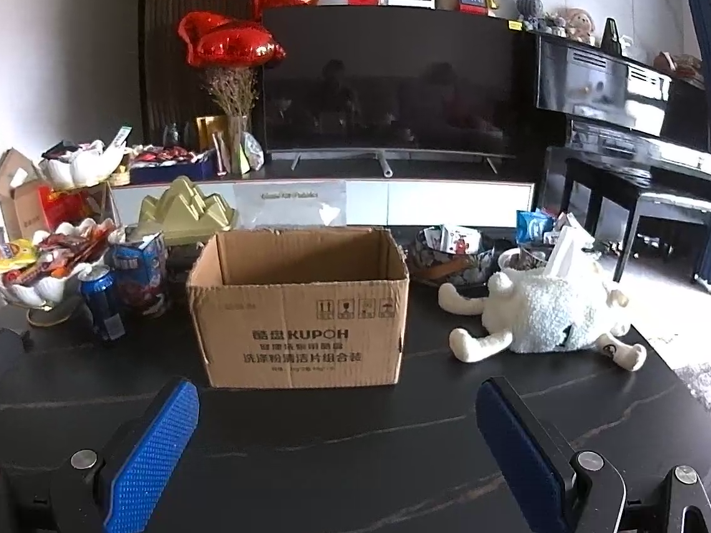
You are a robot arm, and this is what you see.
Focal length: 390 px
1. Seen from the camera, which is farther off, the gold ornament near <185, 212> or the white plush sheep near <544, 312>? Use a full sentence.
In this photo, of the gold ornament near <185, 212> and the white plush sheep near <544, 312>, the more distant one is the gold ornament.
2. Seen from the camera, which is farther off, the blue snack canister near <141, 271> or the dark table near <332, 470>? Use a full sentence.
In this photo, of the blue snack canister near <141, 271> and the dark table near <332, 470>, the more distant one is the blue snack canister.
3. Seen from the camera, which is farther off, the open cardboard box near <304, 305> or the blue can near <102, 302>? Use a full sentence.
In this photo, of the open cardboard box near <304, 305> and the blue can near <102, 302>, the more distant one is the blue can.
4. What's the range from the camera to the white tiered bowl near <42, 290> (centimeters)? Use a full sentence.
Looking through the camera, the white tiered bowl near <42, 290> is about 46.6 cm away.
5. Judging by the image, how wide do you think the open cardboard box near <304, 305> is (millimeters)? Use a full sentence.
Edge to edge, the open cardboard box near <304, 305> spans 233 mm.
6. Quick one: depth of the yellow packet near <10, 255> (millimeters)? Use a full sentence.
The estimated depth of the yellow packet near <10, 255> from the camera is 517 mm.
